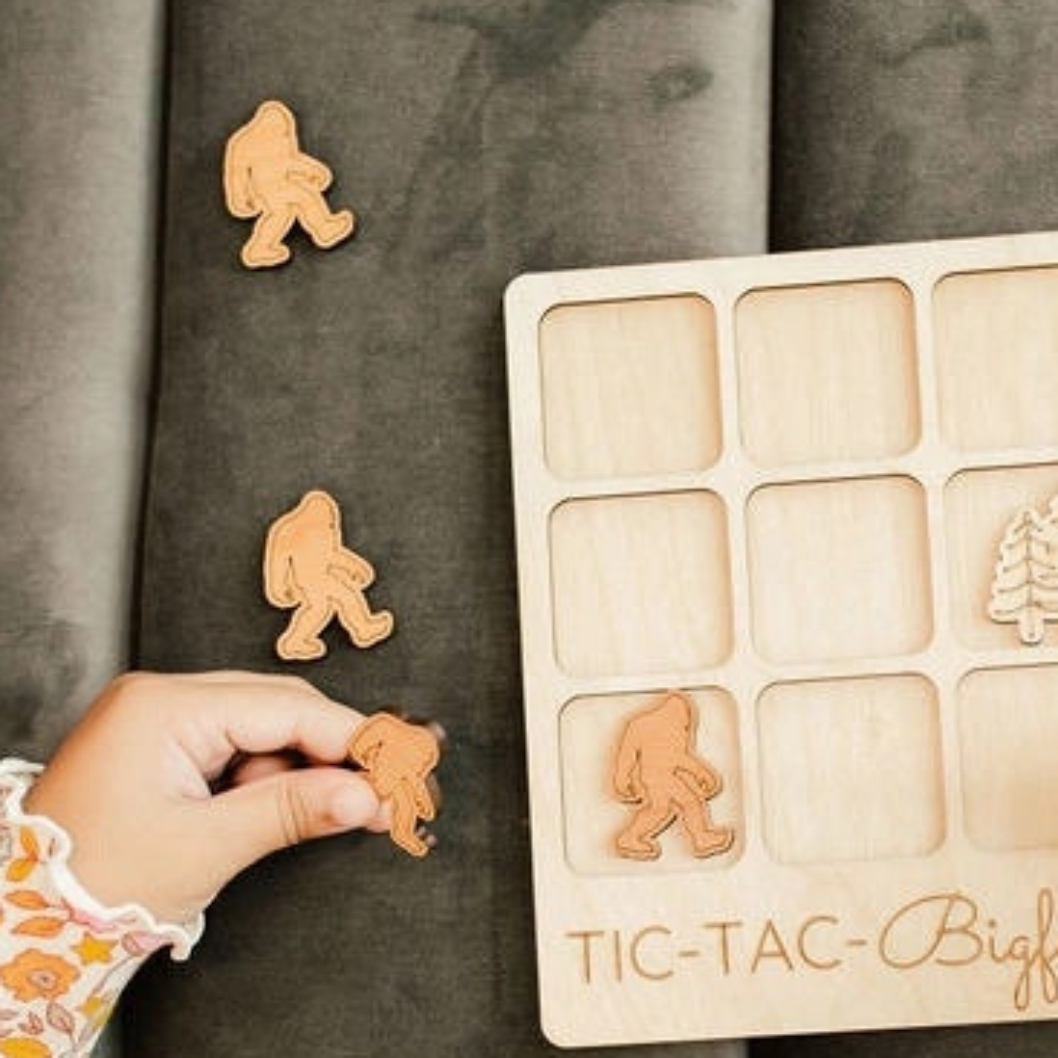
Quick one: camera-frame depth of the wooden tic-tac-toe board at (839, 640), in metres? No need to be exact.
0.53 m.

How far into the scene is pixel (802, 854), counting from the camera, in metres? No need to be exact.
0.53 m.

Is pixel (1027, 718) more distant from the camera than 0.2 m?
Yes.

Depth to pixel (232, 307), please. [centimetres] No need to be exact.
56 cm.

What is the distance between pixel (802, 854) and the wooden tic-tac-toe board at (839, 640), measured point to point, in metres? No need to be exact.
0.05 m.

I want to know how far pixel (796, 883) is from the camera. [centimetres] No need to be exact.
53 cm.

